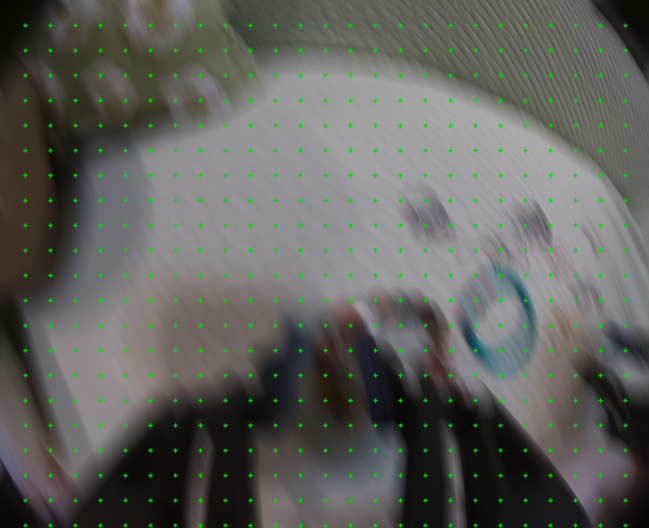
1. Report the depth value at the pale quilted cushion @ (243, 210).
roughly 12.7 centimeters
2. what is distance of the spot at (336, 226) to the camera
roughly 12.6 centimeters
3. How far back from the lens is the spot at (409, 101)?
roughly 14.6 centimeters
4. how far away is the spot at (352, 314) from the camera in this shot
roughly 11.6 centimeters
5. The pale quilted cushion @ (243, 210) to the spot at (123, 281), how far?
roughly 8.9 centimeters
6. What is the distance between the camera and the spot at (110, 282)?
roughly 11.7 centimeters
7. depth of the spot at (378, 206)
roughly 12.9 centimeters
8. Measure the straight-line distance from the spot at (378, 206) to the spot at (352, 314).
roughly 5.9 centimeters
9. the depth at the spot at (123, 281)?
roughly 11.8 centimeters
